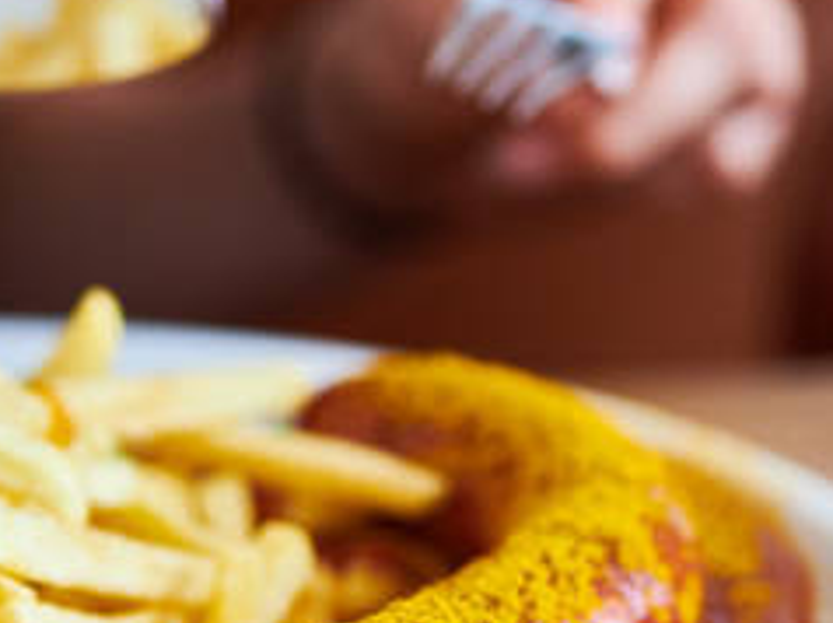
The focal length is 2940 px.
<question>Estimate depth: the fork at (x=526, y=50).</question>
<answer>23 inches</answer>
